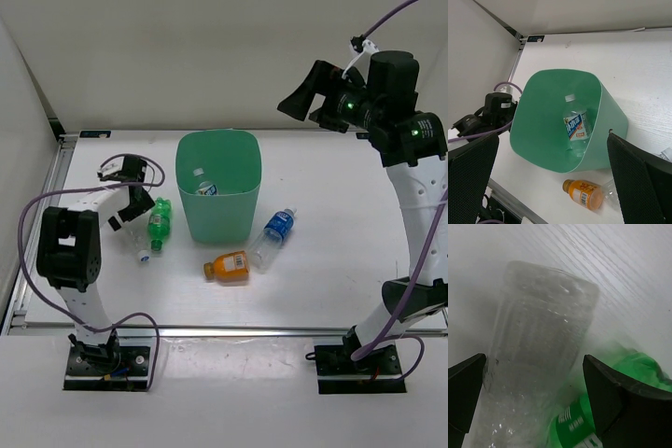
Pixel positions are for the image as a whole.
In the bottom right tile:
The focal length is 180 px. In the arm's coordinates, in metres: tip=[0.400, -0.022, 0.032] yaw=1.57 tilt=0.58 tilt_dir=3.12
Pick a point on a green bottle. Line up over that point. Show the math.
Green bottle: pixel (641, 367)
Going straight down, the gripper lands at: (534, 350)
Gap right in the image ≈ 0.084 m
Gap up in the image ≈ -0.004 m
Image right, in the arm's axes = (cos(yaw), sin(yaw)) = (cos(1.57), sin(1.57)) = (0.001, 1.000)
Image up, in the arm's axes = (-sin(yaw), cos(yaw)) = (-1.000, 0.001)
Move = gap right * image right + gap up * image up = 0.084 * (0.001, 1.000) + (-0.004) * (-1.000, 0.001) = (0.004, 0.084) m
Target = tip + move = (0.400, -0.022) + (0.004, 0.084) = (0.404, 0.062) m
Length of the move = sqrt(0.004^2 + 0.084^2) = 0.084 m
Lined up to begin with (within 0.02 m)? 0.084 >= 0.02, so no
